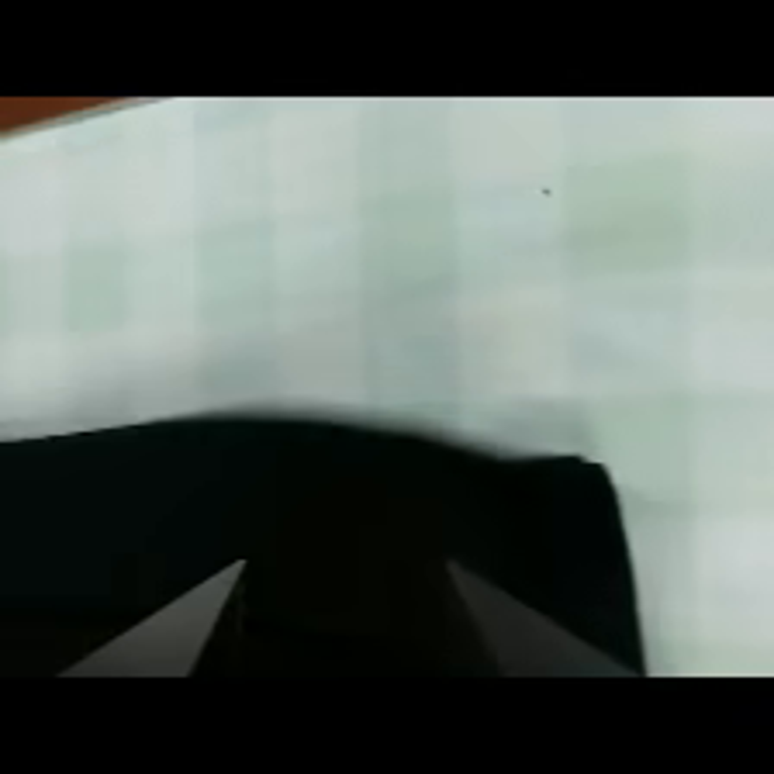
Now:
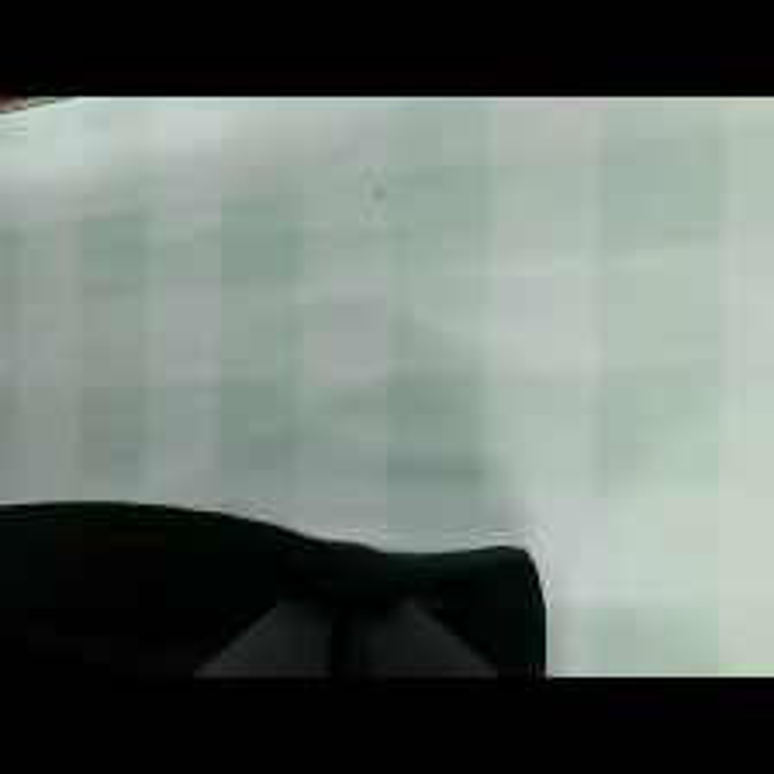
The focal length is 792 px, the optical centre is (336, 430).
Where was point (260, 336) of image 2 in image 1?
[415, 351]
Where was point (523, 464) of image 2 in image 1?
[742, 497]
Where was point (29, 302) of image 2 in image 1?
[152, 315]
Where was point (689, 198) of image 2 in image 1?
out of view
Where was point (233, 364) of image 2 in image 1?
[382, 381]
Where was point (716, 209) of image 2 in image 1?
out of view
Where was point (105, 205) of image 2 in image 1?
[235, 210]
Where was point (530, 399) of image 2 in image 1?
[750, 421]
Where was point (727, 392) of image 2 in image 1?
out of view
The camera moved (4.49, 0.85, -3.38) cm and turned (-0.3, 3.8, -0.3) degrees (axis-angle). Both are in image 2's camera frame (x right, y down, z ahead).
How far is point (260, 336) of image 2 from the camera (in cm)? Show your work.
Match in image 1: (415, 351)
Lens distortion: small
Corrected for the turn = (415, 351) rotated by (0.3, -3.8, 0.3) degrees = (363, 347)
Parallax in x = 363 - 260 = 103 px
Pixels from centre = 363 - 336 = 27 px
Depth = (focal length * move right - pixels from centre * move ahead) / parallax = (792 * 4.49 - 27 * (-3.38)) / 103 = (3556.08 - (-91.26)) / 103 = 3647.34 / 103 = 35.4 cm
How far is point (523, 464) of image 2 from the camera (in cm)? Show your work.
Match in image 1: (742, 497)
Lens distortion: small
Corrected for the turn = (742, 497) rotated by (0.3, -3.8, 0.3) degrees = (677, 493)
Parallax in x = 677 - 523 = 154 px
Pixels from centre = 677 - 336 = 341 px
Depth = (focal length * move right - pixels from centre * move ahead) / parallax = (792 * 4.49 - 341 * (-3.38)) / 154 = (3556.08 - (-1152.58)) / 154 = 4708.66 / 154 = 30.6 cm
